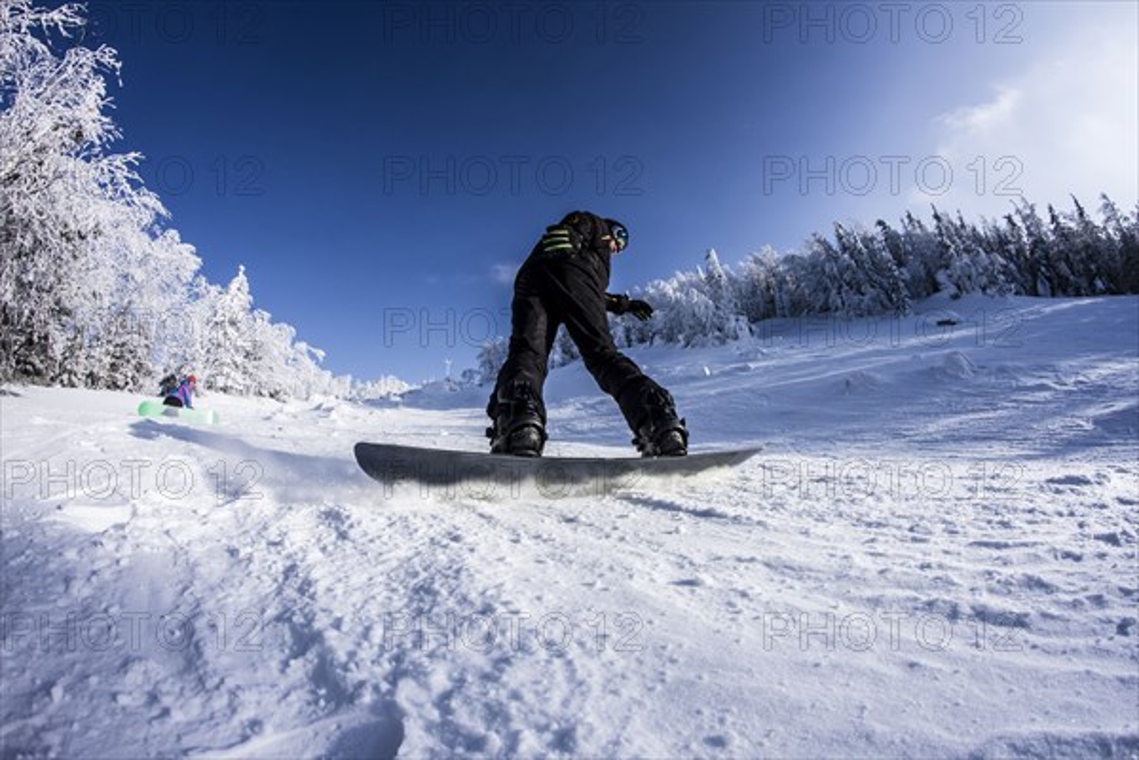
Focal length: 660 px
- shallower of the black snow pants seen at (583, 325) and the snowboard seen at (530, 470): the snowboard
- 3D dist the snowboard boot seen at (517, 420) to the snowboarder seen at (585, 320): 0.6 metres
- Euclidean the black snow pants seen at (583, 325)–the surface at (515, 418): 0.6 metres
- the snowboard boot seen at (517, 420) camera distance: 2.5 metres
- the surface at (612, 472)–the snowboard seen at (530, 470) distance: 0.3 metres
- the snowboarder seen at (585, 320) z distance from camera: 2.9 metres
- the surface at (587, 485) depth: 2.5 metres
